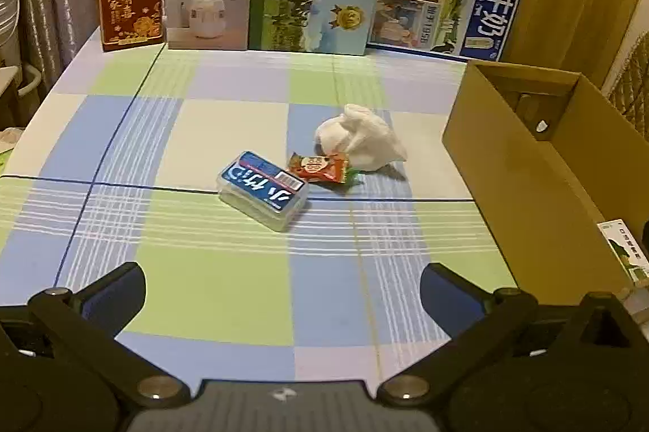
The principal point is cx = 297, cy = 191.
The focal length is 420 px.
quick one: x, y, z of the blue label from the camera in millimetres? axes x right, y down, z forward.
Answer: (-23, 26, 399)
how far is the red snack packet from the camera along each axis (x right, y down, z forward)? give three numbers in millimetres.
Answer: (34, 5, 445)
